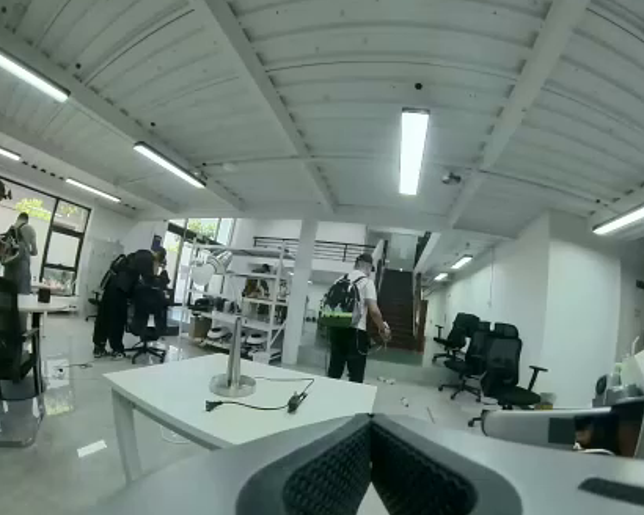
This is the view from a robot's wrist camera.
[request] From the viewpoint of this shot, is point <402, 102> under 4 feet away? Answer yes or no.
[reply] no
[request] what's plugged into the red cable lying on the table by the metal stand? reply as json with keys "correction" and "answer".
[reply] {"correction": "the cable on the table is black, not red", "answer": "it isn't visibly plugged into anything"}
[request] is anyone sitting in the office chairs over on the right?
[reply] no, the chairs on the right are empty.
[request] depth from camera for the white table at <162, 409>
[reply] approx. 1.5 feet
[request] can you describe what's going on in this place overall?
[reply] it's a bright, white indoor workspace with long ceiling lights, office chairs, shelving and a staircase at the back. a few people are standing around, some wearing backpacks. the gripper's dark textured fingers are at the bottom edge, in front of a table with a metal stand and a cable on it.
